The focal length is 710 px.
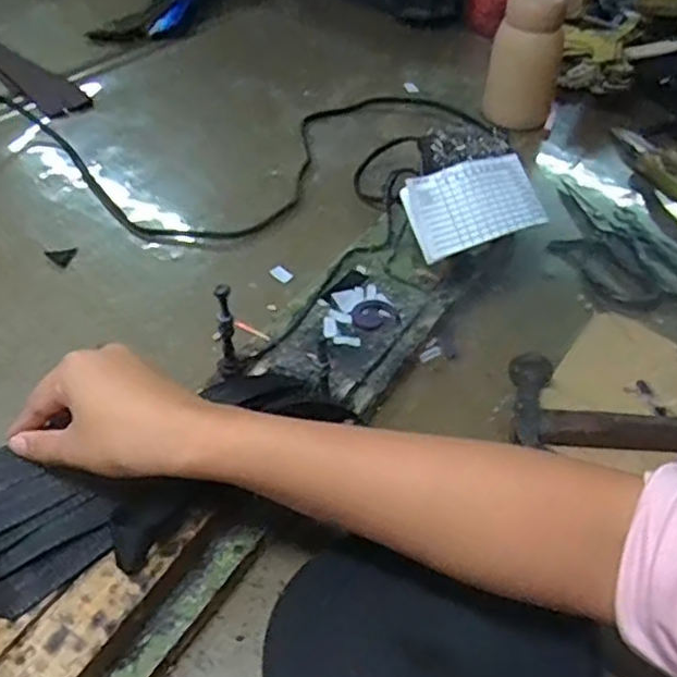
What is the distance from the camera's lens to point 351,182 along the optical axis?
712mm

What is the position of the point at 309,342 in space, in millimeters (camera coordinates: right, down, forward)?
(-22, 3, 544)

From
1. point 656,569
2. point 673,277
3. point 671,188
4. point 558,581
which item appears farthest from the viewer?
point 671,188

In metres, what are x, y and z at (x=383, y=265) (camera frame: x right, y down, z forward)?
(0.039, -0.063, 0.607)

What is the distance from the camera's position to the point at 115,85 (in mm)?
864

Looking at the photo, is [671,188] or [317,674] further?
[671,188]

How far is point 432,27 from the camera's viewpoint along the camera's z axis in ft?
3.367

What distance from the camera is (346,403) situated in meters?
0.499

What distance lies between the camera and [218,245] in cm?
64.7

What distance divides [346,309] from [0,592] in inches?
12.10

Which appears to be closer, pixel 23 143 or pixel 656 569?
pixel 656 569

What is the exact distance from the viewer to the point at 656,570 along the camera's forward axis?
292 mm

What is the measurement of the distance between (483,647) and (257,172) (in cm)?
51.1

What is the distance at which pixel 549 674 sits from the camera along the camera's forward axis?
0.377 meters

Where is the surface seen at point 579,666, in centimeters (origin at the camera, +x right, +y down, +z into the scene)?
(13.3, 18.2, 38.0)

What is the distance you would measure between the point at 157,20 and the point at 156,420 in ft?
2.563

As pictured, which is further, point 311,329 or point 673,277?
point 673,277

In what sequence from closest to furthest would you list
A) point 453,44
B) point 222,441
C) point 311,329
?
point 222,441, point 311,329, point 453,44

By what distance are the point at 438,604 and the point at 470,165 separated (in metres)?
0.327

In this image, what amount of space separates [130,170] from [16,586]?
1.554ft

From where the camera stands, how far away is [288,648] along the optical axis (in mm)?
370

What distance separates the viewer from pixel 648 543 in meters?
0.298

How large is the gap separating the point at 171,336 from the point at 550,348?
30.5cm
